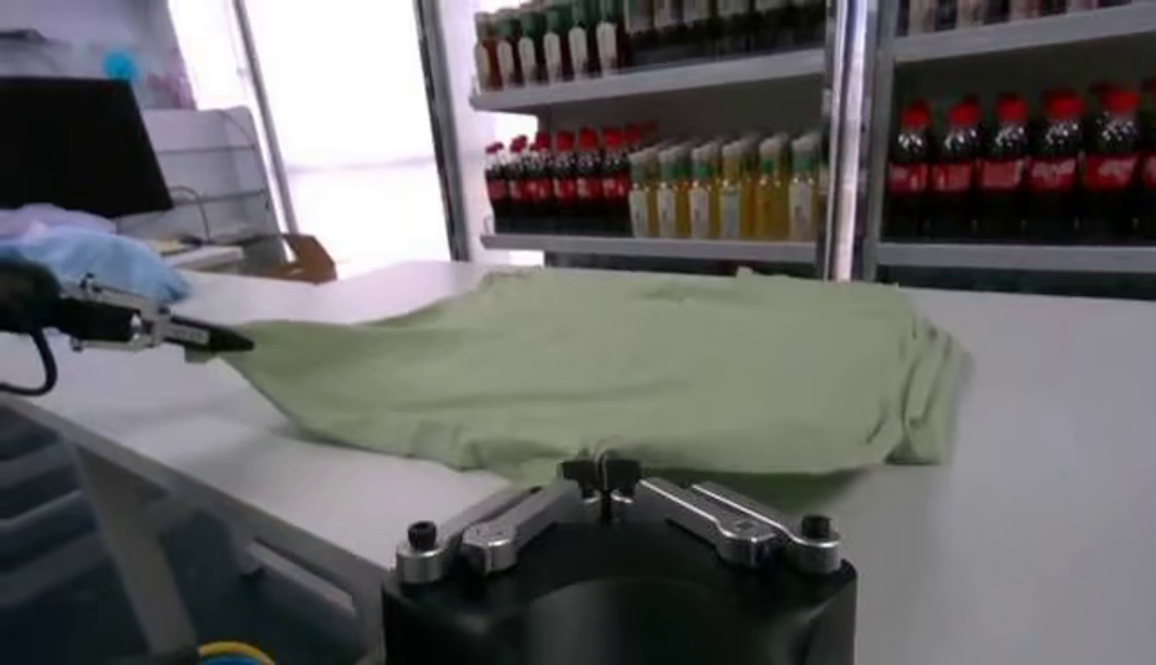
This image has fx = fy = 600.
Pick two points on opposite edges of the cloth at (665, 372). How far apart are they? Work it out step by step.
Actual size ~ 57.7 cm
Opposite edges: (254, 385), (964, 363)
Size in pixels = sqrt((964 - 254)**2 + (385 - 363)**2) = 710 px
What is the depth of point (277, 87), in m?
2.875
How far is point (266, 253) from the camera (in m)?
3.134
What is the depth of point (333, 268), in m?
2.901
